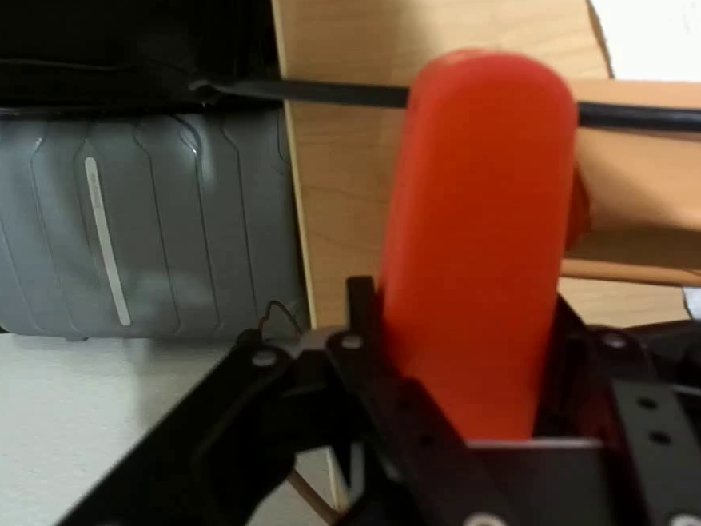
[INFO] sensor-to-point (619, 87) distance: 0.182 meters
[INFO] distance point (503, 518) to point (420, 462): 0.015 meters
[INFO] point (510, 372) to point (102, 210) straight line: 0.794 meters
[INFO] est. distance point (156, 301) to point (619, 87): 0.808 meters
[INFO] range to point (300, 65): 0.188 meters
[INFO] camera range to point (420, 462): 0.084 meters
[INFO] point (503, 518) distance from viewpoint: 0.072 meters
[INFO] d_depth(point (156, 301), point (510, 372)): 0.741 meters
